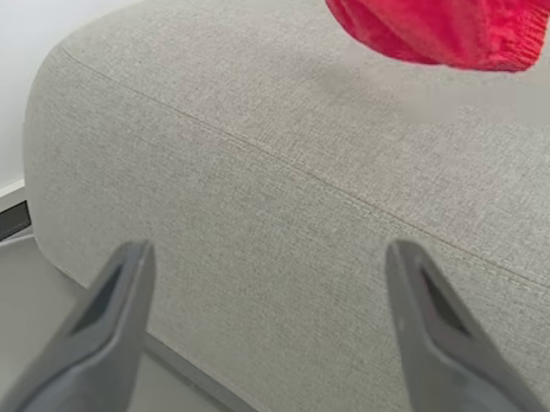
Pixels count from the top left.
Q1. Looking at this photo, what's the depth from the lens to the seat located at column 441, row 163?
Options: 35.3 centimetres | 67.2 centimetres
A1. 35.3 centimetres

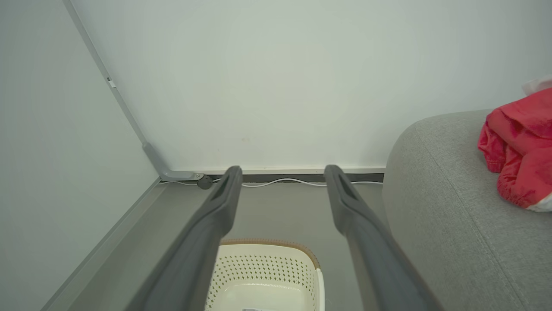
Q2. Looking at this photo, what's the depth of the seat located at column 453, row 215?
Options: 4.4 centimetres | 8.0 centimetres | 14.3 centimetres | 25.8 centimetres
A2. 25.8 centimetres

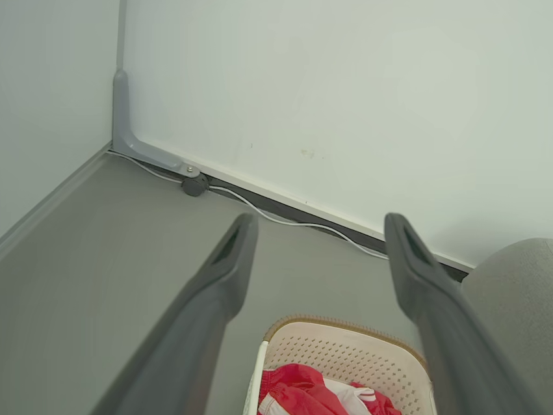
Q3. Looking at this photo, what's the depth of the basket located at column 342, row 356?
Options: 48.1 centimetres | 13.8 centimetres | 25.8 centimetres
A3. 48.1 centimetres

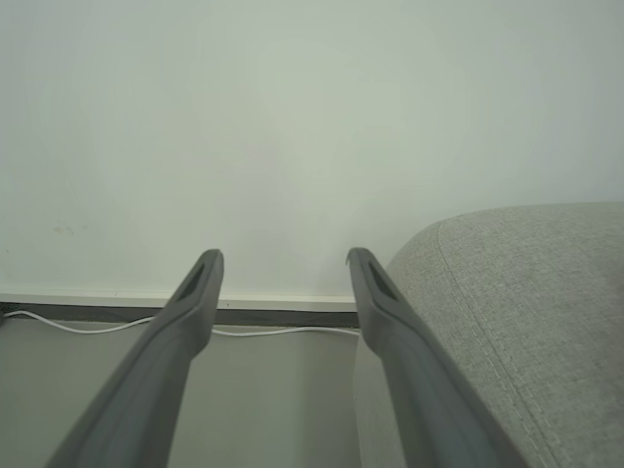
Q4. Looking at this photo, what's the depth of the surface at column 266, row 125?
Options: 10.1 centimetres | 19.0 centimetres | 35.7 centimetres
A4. 35.7 centimetres

